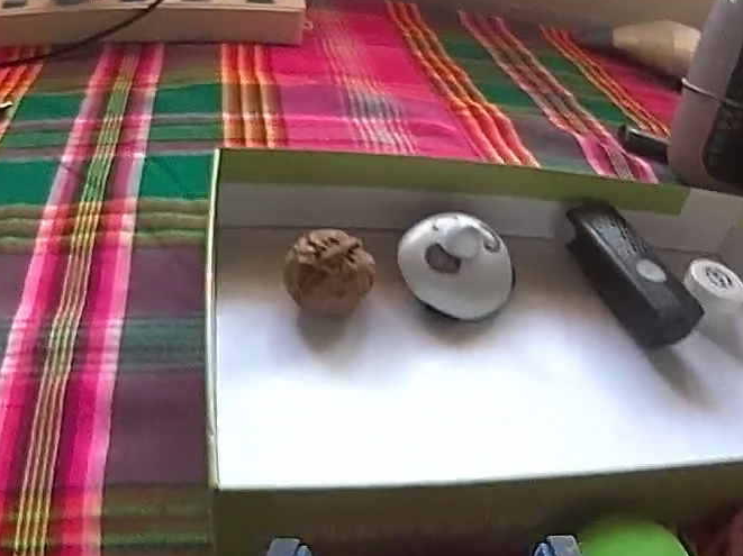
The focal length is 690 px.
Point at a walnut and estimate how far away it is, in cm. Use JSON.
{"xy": [328, 272], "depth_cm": 21.4}
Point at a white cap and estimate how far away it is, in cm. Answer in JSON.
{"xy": [716, 283], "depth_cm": 26.5}
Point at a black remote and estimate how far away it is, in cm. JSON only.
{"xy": [630, 275], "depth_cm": 24.7}
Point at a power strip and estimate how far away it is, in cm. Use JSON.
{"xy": [118, 11], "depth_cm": 35.4}
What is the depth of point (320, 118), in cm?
33.2
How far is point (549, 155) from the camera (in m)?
0.36
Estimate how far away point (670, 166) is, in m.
0.37
